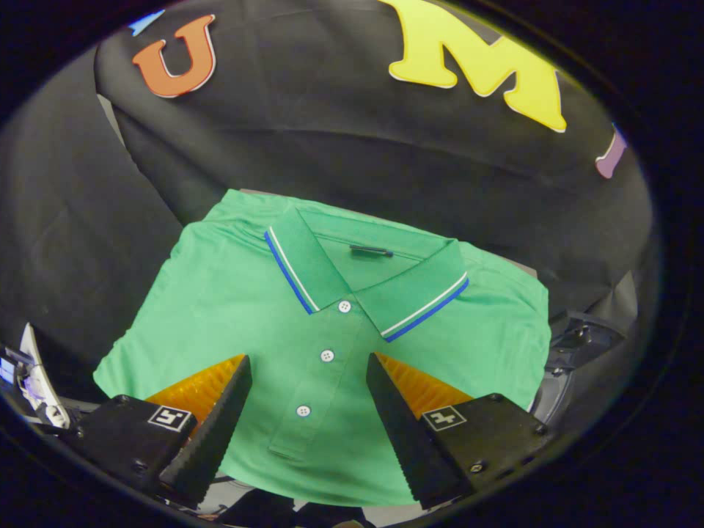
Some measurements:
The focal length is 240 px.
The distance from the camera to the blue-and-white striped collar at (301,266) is 160 mm.
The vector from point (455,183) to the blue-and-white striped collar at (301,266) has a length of 508 mm.
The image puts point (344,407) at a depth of 113 mm.
